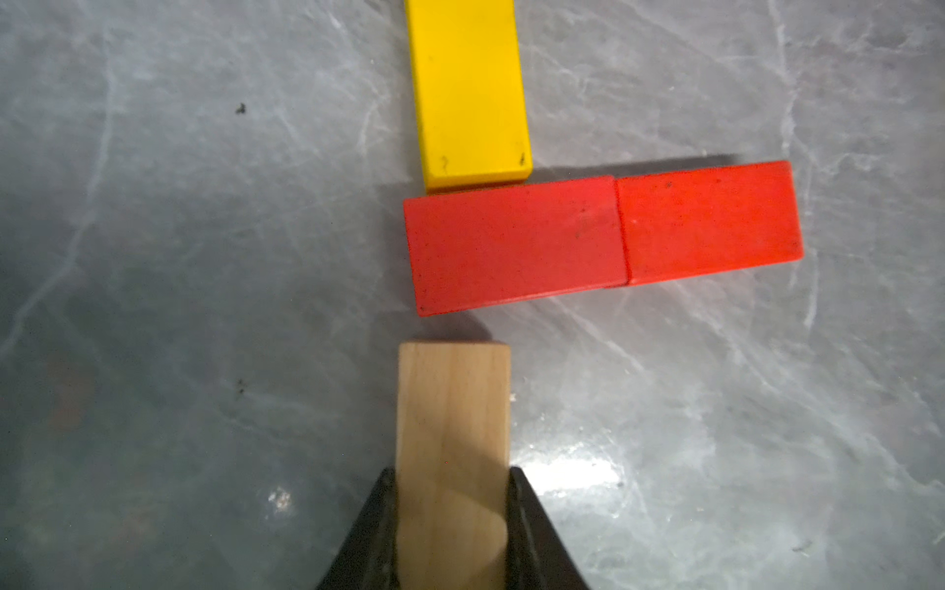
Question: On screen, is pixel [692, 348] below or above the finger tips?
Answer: Above

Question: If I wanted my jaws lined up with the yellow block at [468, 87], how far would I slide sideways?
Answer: Right by 0.1 inches

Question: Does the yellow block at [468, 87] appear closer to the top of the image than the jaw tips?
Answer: Yes

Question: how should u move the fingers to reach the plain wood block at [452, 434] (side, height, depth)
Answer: Left by 0.1 inches; up by 1.0 inches; back by 0.2 inches

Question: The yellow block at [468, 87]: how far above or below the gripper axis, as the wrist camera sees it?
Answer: Up by 3.7 inches

